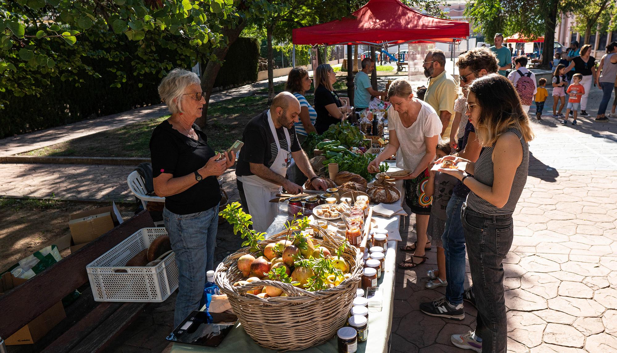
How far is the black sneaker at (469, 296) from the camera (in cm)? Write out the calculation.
Opposite edges: (471, 286), (476, 308)
Physical span across the line of sight: about 21.0 cm
Span in the image = sqrt((476 - 471)^2 + (308 - 286)^2) = 23 px
Focal length: about 410 px
Depth = focal length * physical span / span in the image = 410 * 21.0 / 23 = 374.3 cm
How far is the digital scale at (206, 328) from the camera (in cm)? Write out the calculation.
Opposite edges: (166, 339), (237, 317)
Physical span across the line of sight: about 39.3 cm
Span in the image = sqrt((237 - 166)^2 + (339 - 317)^2) = 74 px
Depth = focal length * physical span / span in the image = 410 * 39.3 / 74 = 217.7 cm
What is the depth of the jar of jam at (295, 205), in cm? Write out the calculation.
Opposite edges: (295, 196), (295, 217)
Physical span across the line of sight: about 17.2 cm
Span in the image = 217 - 196 = 21 px
Depth = focal length * physical span / span in the image = 410 * 17.2 / 21 = 335.8 cm
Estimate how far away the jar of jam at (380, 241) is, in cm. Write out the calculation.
Opposite edges: (384, 233), (384, 251)
Physical span across the line of sight: about 13.0 cm
Span in the image = 251 - 233 = 18 px
Depth = focal length * physical span / span in the image = 410 * 13.0 / 18 = 296.1 cm
